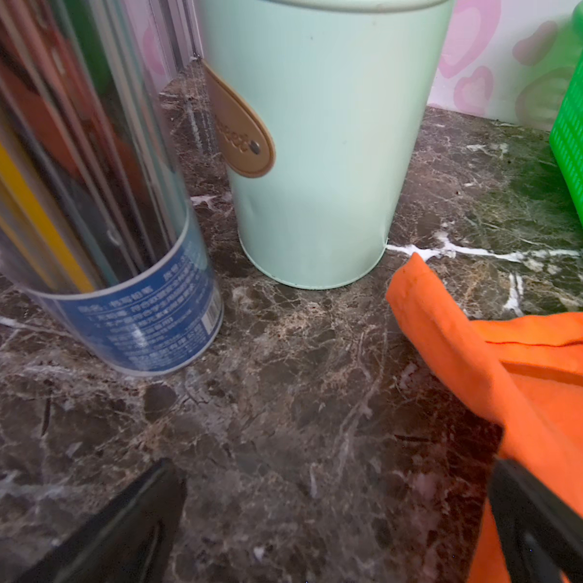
Operator: From the camera's perspective on the wrist, up or down to point at the mint pen cup?
(1) down (2) up
Robot: 2
Operator: fingertips to the mint pen cup, forward component along the approach axis only?
(1) 43 millimeters (2) 65 millimeters
Robot: 2
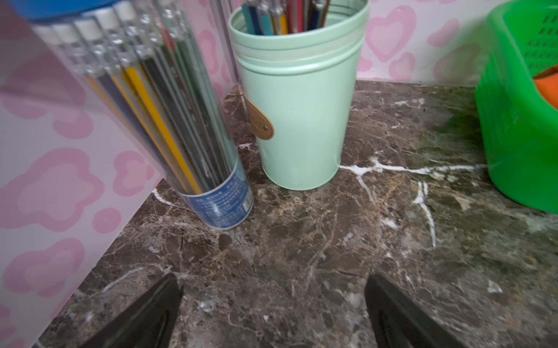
Operator: From the camera's perspective on the wrist, up or down to point at the mint pen cup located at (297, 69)?
(1) down (2) up
Robot: 2
Operator: fingertips to the mint pen cup, forward component along the approach axis only?
(1) 42 millimeters (2) 81 millimeters (3) 22 millimeters (4) 158 millimeters
Robot: 2
